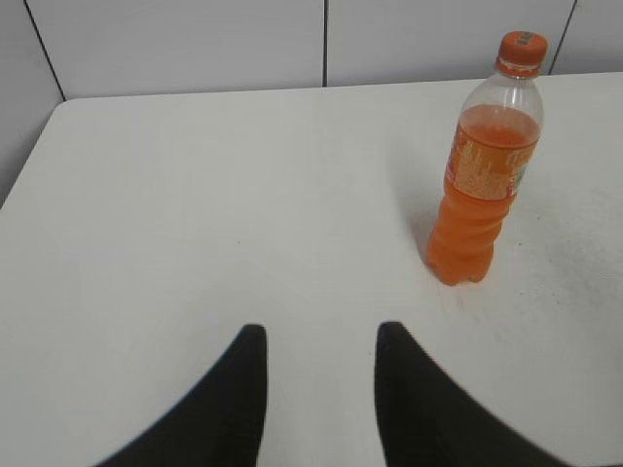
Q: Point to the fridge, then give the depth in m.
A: I can't answer that: there isn't a fridge in the photo.
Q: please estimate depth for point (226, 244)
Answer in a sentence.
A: In camera coordinates, point (226, 244) has a depth of 0.500 metres.
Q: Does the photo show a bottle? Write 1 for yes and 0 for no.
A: 1
